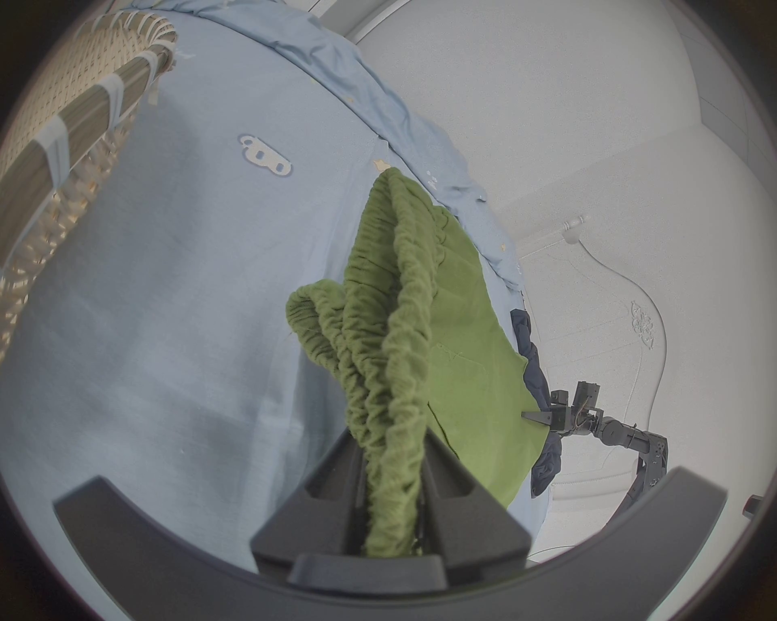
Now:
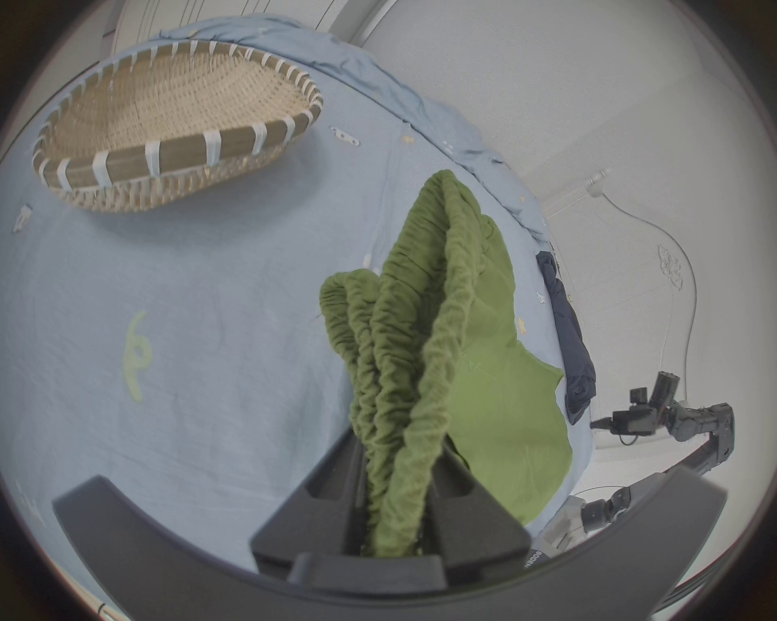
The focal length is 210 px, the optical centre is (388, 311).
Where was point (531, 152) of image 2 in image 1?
[508, 188]
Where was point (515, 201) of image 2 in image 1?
[495, 250]
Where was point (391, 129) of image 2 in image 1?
[359, 146]
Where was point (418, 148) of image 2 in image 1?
hidden
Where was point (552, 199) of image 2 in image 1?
[524, 240]
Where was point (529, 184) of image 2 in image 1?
[501, 220]
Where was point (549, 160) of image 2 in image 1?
[525, 198]
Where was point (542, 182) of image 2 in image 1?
[515, 220]
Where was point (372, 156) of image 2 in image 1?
[308, 198]
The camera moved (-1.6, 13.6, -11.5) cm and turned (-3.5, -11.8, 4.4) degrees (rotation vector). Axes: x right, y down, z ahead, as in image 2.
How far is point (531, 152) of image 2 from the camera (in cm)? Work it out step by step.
Same point in image 1: (508, 188)
Lens distortion: too large to triangulate
Depth ≈ 118.2 cm
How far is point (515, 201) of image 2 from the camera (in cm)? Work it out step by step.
Same point in image 1: (495, 250)
Lens distortion: too large to triangulate
Depth ≈ 62.6 cm
